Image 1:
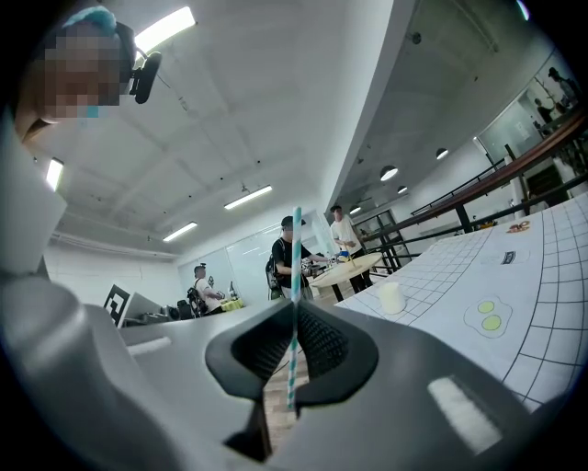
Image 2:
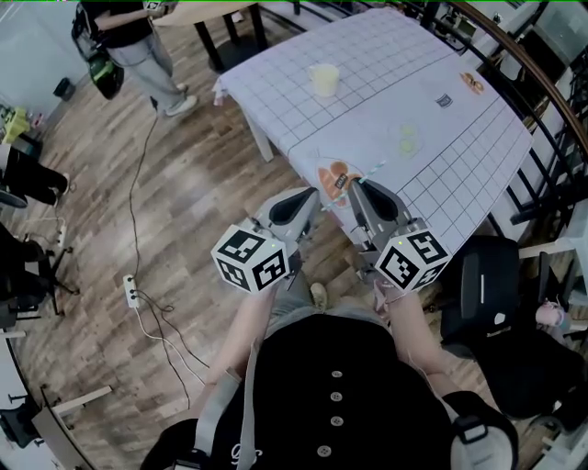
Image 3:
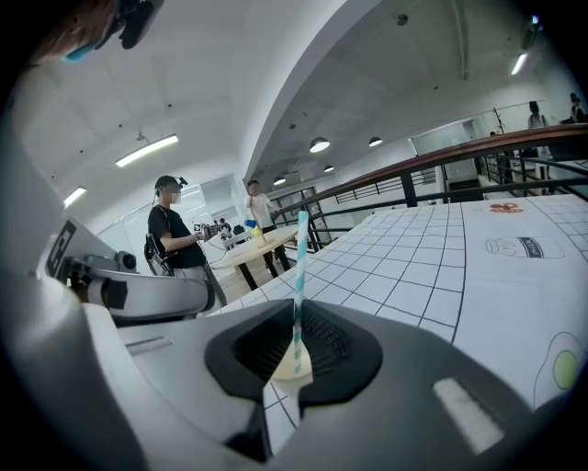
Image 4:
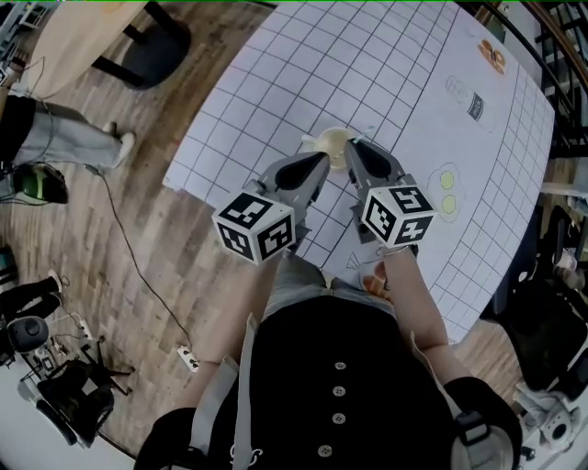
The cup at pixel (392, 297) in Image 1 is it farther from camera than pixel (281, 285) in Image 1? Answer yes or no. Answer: no
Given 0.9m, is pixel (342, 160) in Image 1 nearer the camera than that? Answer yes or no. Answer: no
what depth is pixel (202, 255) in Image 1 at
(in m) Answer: ~4.07m
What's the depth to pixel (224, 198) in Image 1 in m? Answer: ~3.87m
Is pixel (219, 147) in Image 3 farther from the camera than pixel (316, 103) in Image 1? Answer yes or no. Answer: yes
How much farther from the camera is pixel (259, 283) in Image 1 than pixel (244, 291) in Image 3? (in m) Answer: 1.67m
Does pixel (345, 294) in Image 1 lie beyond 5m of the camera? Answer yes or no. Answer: no
